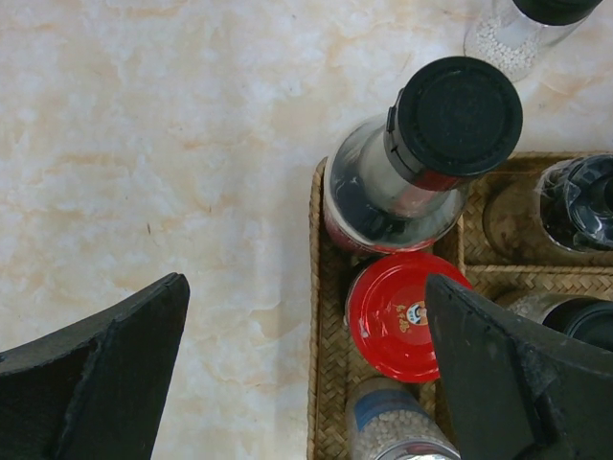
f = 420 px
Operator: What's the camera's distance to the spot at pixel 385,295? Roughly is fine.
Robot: About 0.21 m from the camera.
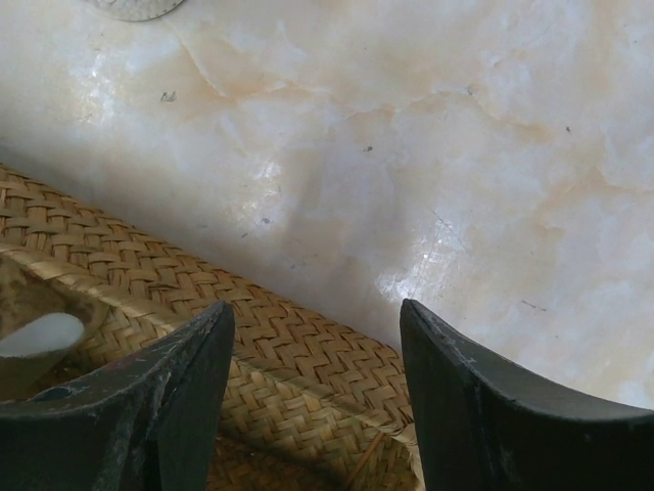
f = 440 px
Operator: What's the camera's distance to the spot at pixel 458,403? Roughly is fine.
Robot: About 0.09 m from the camera.
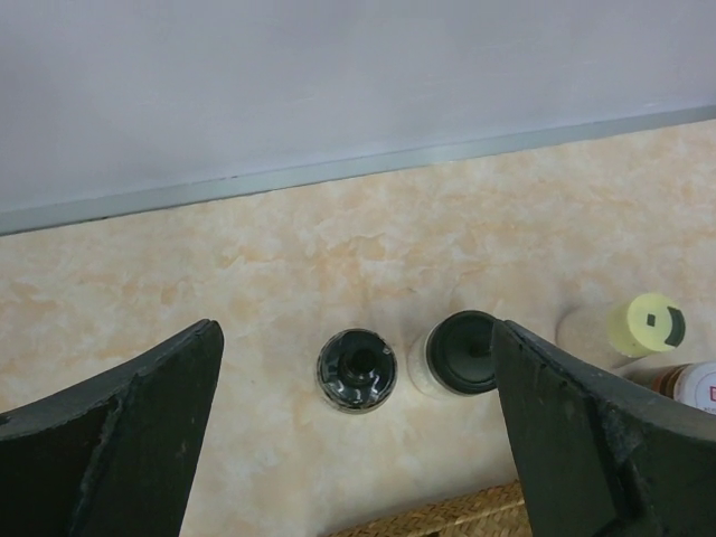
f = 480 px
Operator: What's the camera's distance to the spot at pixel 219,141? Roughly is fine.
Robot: About 0.45 m from the camera.
